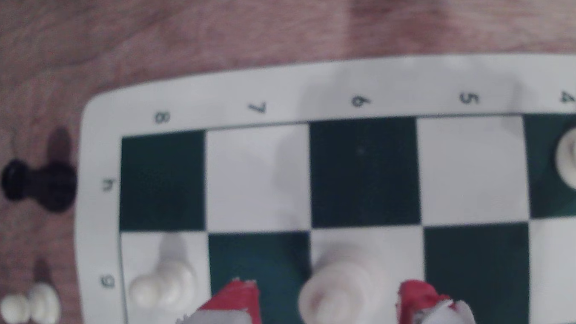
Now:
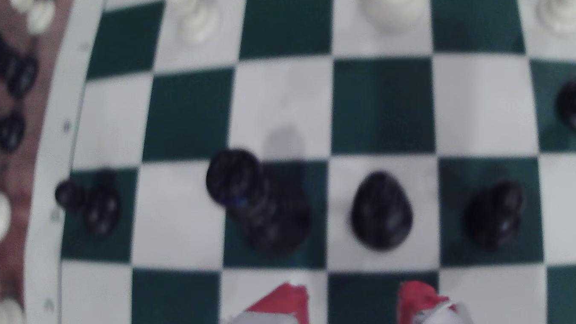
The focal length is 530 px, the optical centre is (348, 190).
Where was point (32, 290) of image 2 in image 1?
out of view
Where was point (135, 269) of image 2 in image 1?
out of view
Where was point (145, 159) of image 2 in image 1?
out of view
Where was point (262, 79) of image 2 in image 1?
out of view
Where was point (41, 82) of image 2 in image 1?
out of view
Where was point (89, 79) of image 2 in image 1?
out of view
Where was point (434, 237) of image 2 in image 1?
out of view
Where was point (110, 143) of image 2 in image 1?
out of view
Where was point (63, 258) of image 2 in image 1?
out of view
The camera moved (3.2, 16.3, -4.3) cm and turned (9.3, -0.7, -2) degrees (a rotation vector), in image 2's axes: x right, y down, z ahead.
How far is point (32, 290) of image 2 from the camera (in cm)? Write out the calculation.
Match in image 1: out of view, so can't triangulate
Estimated depth ≈ 18.4 cm
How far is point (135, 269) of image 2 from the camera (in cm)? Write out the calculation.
Match in image 1: out of view, so can't triangulate
Estimated depth ≈ 18.2 cm
